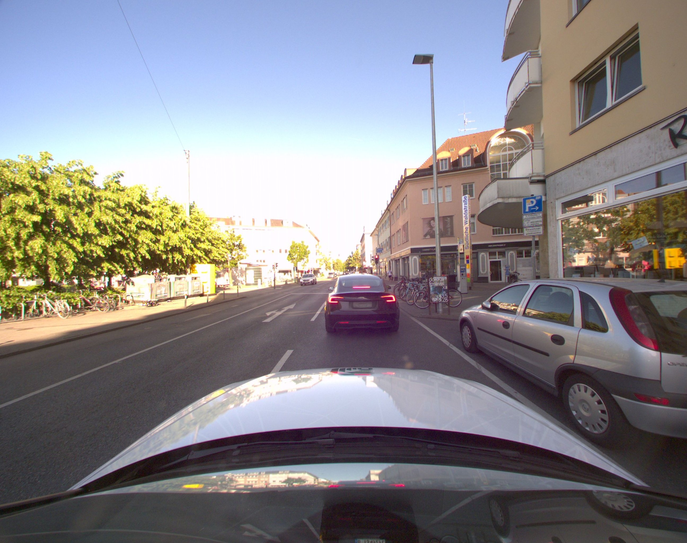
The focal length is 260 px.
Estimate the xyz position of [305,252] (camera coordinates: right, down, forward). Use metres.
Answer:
(-8.62, -3.45, 52.24)

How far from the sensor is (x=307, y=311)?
9969 mm

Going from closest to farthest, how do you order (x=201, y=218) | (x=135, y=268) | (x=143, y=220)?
(x=143, y=220)
(x=135, y=268)
(x=201, y=218)

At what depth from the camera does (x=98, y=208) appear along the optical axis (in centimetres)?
1232

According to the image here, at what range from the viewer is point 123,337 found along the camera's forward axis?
707 cm

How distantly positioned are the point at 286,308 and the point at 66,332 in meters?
6.73

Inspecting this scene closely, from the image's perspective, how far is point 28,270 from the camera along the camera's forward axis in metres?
9.96

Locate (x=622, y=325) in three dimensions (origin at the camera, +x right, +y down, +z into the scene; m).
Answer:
(2.26, 0.46, 2.12)

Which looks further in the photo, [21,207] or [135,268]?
[135,268]

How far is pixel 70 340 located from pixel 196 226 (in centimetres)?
1295

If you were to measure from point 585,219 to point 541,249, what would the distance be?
2.75m

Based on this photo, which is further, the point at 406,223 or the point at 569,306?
the point at 406,223

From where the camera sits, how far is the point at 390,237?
133ft

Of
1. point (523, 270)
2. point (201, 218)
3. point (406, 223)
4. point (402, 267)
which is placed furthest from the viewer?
point (402, 267)

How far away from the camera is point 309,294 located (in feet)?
57.7

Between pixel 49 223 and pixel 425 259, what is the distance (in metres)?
26.2

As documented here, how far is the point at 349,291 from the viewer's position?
589cm

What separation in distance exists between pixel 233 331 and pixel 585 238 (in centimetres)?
1107

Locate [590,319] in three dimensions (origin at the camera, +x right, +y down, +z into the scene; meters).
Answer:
(2.28, 0.46, 2.41)

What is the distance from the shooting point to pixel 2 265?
9.65 meters

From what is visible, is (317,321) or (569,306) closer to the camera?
(569,306)

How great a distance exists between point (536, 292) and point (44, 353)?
9.87 meters

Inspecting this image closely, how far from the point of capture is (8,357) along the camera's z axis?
5.72 metres
